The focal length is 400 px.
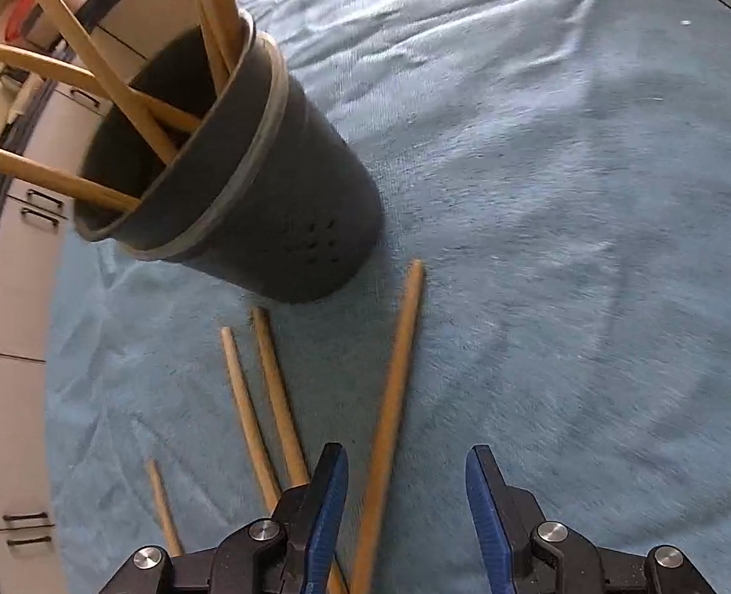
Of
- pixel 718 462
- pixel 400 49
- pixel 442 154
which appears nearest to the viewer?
pixel 718 462

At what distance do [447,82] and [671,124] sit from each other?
0.11 metres

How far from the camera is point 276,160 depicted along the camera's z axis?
104 mm

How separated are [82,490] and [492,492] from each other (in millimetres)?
316

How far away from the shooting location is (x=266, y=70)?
0.294 ft

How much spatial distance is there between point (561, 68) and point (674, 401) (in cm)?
15.6

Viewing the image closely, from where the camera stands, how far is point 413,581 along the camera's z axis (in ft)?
0.40

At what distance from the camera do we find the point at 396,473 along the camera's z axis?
13.8 centimetres

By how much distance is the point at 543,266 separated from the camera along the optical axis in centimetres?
13.5

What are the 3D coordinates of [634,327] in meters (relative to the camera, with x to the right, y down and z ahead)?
(0.093, 0.008, 0.115)

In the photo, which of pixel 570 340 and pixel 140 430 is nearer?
pixel 570 340

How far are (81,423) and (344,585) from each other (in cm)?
24.7

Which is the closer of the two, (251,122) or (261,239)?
(251,122)

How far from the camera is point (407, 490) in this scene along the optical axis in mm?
134

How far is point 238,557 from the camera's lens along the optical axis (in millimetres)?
63

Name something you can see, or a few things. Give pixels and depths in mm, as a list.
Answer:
- holder (255, 189): 103 mm

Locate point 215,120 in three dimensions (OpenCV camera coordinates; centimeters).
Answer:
(-3.5, -4.2, 8.2)

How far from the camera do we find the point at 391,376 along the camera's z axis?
14.4cm
